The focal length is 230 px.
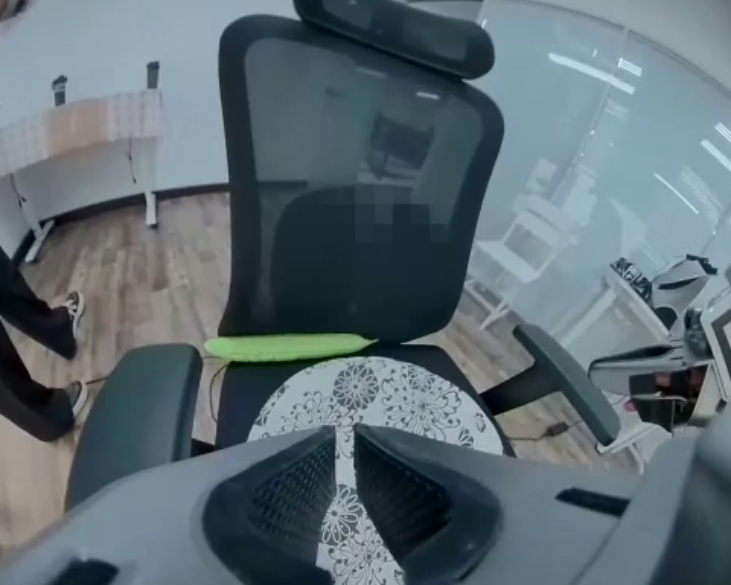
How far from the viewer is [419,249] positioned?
419 mm

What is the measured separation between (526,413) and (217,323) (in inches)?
64.81

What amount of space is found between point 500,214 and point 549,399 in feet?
4.51

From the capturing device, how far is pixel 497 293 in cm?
182.1

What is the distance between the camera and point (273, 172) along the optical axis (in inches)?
11.16

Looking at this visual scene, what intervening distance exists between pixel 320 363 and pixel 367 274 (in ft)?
0.60

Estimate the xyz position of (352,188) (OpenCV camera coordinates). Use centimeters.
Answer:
(-1.7, -15.8, 33.6)

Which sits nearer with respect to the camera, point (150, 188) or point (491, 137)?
point (491, 137)

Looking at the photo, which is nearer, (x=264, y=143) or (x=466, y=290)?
(x=264, y=143)

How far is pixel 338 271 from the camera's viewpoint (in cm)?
37.6

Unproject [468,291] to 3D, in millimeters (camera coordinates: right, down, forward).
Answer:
(776, -13, 1696)

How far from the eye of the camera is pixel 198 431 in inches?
21.44

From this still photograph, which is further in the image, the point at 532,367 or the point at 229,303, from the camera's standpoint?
the point at 532,367

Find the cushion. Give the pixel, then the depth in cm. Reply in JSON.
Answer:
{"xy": [370, 389], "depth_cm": 38.0}

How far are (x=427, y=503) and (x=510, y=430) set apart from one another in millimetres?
1319

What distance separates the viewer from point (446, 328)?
1.32 m

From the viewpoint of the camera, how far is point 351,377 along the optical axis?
0.39m

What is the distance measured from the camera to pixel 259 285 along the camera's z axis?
1.065ft
